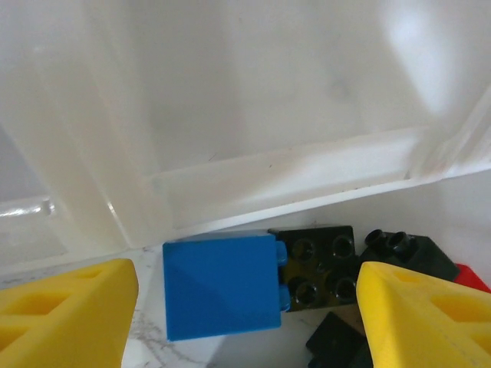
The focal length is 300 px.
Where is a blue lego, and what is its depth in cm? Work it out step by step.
Location: (224, 290)
Edges: (164, 289), (278, 281)
Size in the image = sqrt((278 - 164)**2 + (289 - 281)**2) = 114 px
Physical size ~ 3.8 cm
Distance = focal length * physical size / size in the image = 300 * 3.8 / 114 = 10.0 cm
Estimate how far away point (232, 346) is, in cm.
12.9
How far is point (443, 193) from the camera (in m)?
0.153
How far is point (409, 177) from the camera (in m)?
0.150
